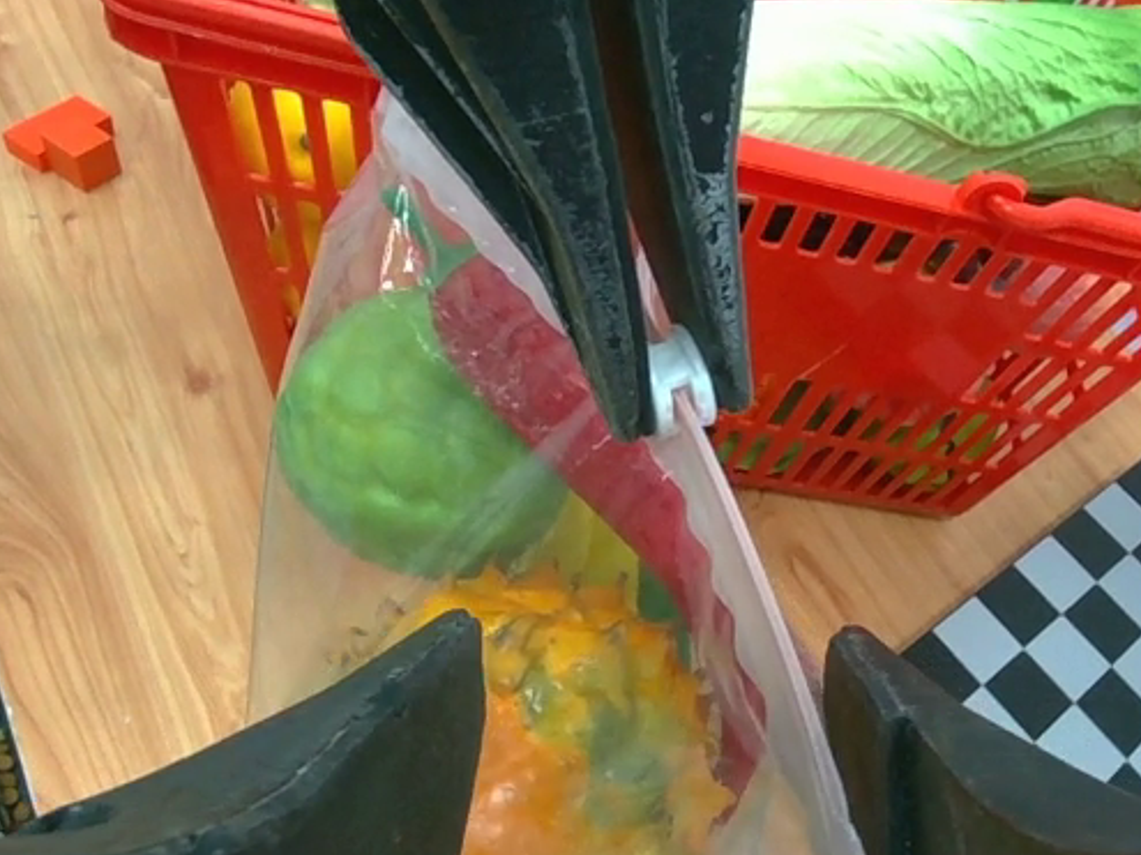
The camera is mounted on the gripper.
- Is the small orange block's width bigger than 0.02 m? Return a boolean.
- true
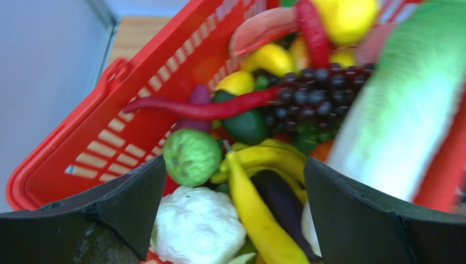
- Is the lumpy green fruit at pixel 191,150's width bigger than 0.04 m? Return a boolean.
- true
